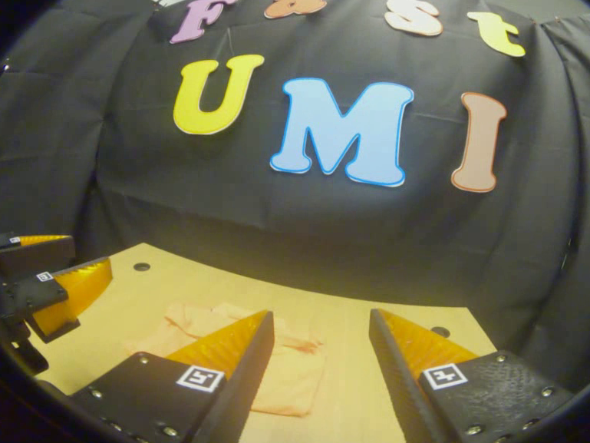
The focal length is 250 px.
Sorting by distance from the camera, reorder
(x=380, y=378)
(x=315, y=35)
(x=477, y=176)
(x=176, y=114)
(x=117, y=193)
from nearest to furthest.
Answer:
(x=380, y=378), (x=477, y=176), (x=315, y=35), (x=176, y=114), (x=117, y=193)

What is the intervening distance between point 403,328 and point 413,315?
1.714ft

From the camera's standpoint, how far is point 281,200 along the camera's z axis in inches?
25.48

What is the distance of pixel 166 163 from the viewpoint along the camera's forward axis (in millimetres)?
708

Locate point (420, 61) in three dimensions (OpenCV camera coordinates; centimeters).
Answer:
(33.8, -51.1, 48.4)

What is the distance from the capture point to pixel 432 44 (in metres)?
0.46

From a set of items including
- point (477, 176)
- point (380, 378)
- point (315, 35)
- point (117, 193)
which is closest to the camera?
point (380, 378)

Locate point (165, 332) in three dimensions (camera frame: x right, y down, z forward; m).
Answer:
(-0.261, 0.248, 0.392)

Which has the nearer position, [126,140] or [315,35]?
[315,35]

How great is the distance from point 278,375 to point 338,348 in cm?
14.6

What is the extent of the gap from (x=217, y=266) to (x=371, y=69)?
787mm

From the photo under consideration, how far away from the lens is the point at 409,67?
1.639 ft

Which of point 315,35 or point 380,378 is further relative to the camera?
point 315,35

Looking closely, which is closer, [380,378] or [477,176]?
[380,378]

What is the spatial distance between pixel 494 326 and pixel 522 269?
20.9 cm

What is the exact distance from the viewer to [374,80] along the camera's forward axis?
53.5cm

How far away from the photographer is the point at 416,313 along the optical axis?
1.761 feet

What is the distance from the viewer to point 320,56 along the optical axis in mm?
563

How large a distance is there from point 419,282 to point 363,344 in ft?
0.89

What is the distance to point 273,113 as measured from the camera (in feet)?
2.04

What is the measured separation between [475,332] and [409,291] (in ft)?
0.77

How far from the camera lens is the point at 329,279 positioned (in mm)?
648

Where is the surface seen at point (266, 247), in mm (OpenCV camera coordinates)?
(-79, 82, 674)
